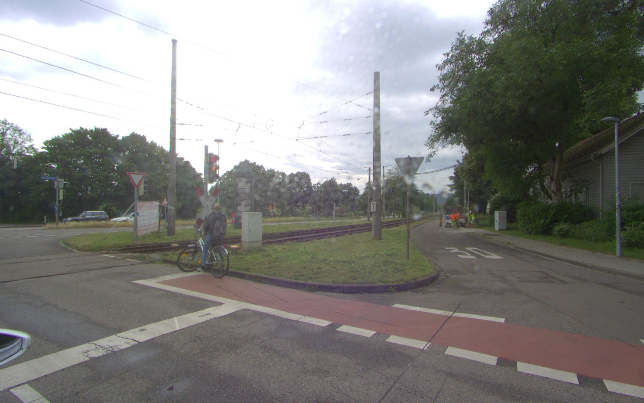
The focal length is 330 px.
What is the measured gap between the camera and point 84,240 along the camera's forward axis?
15.1m

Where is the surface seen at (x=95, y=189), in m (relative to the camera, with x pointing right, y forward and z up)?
(-31.90, 46.28, 2.46)

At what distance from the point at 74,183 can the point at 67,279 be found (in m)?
51.0

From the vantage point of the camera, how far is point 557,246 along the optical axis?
14941mm

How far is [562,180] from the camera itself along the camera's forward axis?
2095cm

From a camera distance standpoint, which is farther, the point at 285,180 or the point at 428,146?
the point at 285,180

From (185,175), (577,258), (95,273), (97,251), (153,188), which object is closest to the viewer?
(95,273)

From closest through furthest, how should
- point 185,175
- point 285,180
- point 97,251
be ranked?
point 97,251
point 185,175
point 285,180

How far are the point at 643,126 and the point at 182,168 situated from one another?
193 ft

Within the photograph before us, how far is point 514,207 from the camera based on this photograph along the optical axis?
29.9 metres

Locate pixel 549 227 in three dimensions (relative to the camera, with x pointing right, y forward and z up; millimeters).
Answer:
(13220, 19136, -1124)

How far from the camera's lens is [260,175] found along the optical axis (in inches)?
2874

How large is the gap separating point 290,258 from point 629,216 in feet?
47.3

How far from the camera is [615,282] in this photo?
7.63 metres

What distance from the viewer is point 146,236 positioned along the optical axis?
17.8 meters

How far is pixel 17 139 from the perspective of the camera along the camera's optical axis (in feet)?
167

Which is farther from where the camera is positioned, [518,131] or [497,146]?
[497,146]

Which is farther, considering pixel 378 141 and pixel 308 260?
pixel 378 141

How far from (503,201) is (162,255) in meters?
29.7

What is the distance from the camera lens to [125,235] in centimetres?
1771

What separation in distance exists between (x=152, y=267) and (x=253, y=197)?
694 inches

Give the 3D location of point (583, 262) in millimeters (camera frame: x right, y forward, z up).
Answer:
(8184, 10339, -1642)

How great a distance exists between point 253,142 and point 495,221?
21034 millimetres
